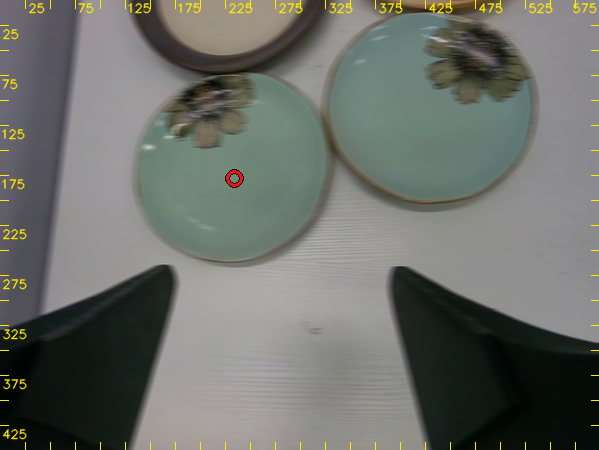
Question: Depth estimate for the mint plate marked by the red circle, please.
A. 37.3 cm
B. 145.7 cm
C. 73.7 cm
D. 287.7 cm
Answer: A

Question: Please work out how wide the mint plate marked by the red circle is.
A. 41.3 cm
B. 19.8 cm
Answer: B

